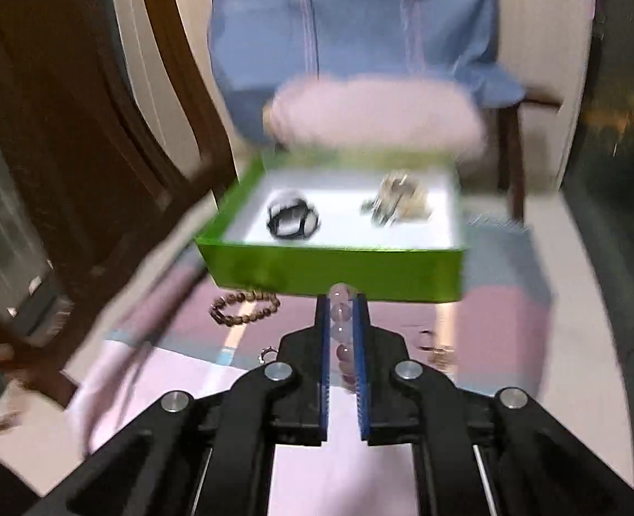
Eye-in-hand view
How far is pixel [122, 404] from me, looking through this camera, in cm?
28.6 cm

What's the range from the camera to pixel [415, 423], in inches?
2.7 in

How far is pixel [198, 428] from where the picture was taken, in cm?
7.1 cm

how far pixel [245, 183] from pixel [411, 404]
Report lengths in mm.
424 mm

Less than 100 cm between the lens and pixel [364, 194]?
yep

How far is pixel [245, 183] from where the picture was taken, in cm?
45.6 cm

